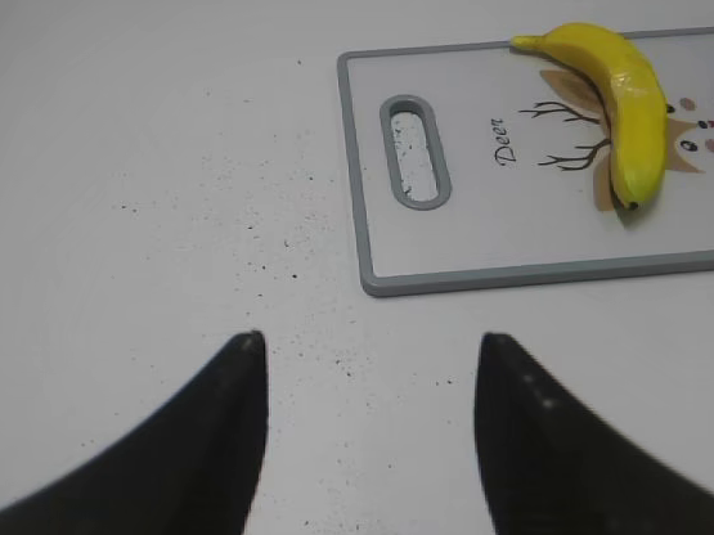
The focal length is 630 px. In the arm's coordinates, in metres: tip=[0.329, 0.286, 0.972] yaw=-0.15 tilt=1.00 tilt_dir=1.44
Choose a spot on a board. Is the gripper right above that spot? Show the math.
Board: at (485, 233)
Going straight down, the gripper lands: below the image
Gap right in the image ≈ 0.072 m
Gap up in the image ≈ 0.184 m
Image right, in the arm's axes = (cos(yaw), sin(yaw)) = (cos(-0.15), sin(-0.15)) = (0.989, -0.149)
Image up, in the arm's axes = (-sin(yaw), cos(yaw)) = (0.149, 0.989)
Move = gap right × image right + gap up × image up = 0.072 × (0.989, -0.149) + 0.184 × (0.149, 0.989) = (0.099, 0.171) m
Target = tip + move = (0.329, 0.286) + (0.099, 0.171) = (0.428, 0.457) m
Distance to move = √(0.099² + 0.171²) = 0.198 m
Lined up (within 0.02 m)? 0.198 ≥ 0.02, so no
